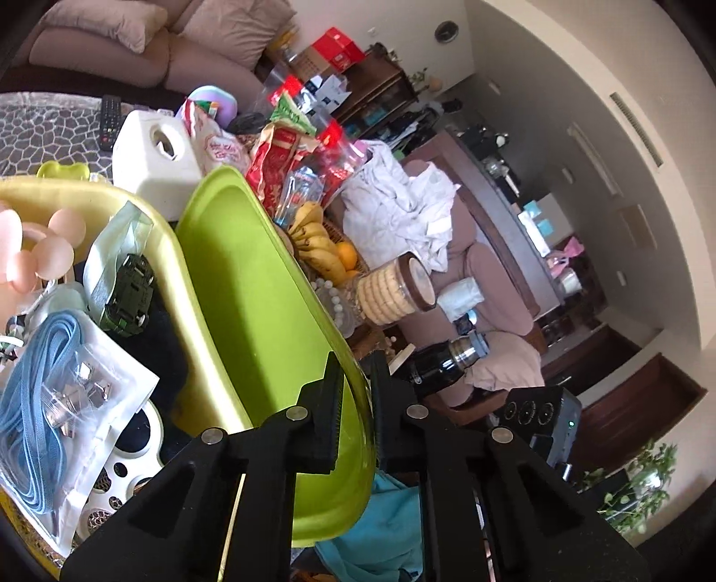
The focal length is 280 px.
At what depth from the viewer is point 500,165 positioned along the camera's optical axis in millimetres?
1627

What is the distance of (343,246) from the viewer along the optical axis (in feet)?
2.050

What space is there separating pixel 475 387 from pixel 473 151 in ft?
5.101

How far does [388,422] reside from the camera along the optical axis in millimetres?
76

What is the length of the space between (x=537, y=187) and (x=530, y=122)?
1272 millimetres

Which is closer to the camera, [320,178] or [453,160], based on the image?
[320,178]

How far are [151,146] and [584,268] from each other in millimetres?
4693

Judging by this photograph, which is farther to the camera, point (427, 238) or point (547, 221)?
point (547, 221)

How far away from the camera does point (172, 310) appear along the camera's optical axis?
16.4 centimetres

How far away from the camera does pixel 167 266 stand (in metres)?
0.169

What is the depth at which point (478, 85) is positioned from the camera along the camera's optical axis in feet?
9.233

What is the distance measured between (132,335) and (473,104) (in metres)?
4.236

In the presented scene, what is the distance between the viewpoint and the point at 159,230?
16.6 centimetres

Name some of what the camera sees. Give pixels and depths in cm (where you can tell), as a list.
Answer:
- black flask (439, 363): 43.2 cm
- pink fan (40, 255)
- bagged blue strap (31, 403)
- open yellow box (148, 215): 15.8 cm
- green lid (251, 291)

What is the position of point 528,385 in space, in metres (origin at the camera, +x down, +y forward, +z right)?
(0.429, 1.002, 0.766)

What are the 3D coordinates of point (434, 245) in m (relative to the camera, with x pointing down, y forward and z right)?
(-0.222, 1.372, 0.403)

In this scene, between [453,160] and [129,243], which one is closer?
[129,243]

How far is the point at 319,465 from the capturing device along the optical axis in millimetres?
65
